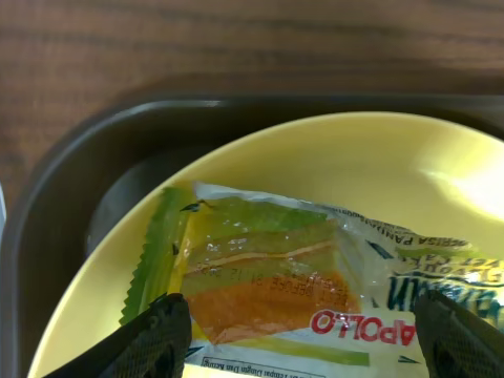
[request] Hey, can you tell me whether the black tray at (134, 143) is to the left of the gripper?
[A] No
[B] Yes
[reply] B
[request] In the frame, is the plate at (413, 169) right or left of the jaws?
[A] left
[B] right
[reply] B
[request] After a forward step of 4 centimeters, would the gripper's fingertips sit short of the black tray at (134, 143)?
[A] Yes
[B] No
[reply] B
